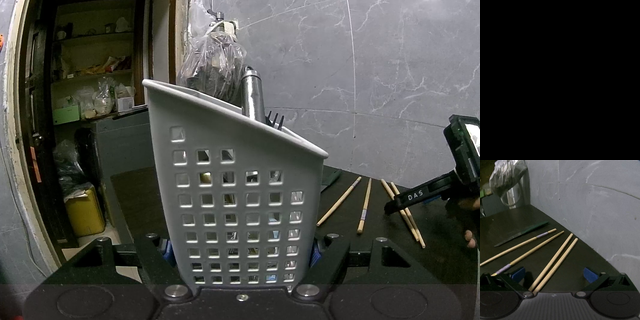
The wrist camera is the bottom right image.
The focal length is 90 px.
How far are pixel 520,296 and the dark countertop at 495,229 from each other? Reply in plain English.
The estimated distance from the dark countertop at 495,229 to pixel 520,296 is 0.352 metres.

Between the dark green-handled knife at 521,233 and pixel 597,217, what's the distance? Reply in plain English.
Measured in 3D, the distance from the dark green-handled knife at 521,233 to pixel 597,217 is 0.209 metres.

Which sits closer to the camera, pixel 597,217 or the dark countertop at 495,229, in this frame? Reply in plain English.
In the comparison between pixel 597,217 and the dark countertop at 495,229, the closer to the camera is pixel 597,217.

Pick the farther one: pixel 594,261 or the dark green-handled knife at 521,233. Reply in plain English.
Between pixel 594,261 and the dark green-handled knife at 521,233, the more distant from the lens is the dark green-handled knife at 521,233.

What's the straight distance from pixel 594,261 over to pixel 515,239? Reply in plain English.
The segment joining pixel 594,261 and pixel 515,239 has a length of 0.210 metres.

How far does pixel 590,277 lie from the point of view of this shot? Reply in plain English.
Seen from the camera, pixel 590,277 lies at a depth of 0.107 metres.

